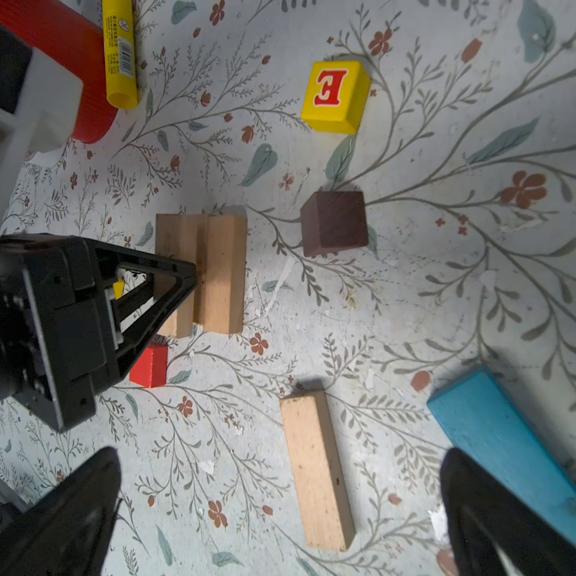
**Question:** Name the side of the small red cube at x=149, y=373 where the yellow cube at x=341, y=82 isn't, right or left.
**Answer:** Left

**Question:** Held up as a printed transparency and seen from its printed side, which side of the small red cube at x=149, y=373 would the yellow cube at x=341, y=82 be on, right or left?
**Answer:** Right

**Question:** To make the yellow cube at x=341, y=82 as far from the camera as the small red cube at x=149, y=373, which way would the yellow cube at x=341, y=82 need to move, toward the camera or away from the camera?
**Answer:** Away from the camera

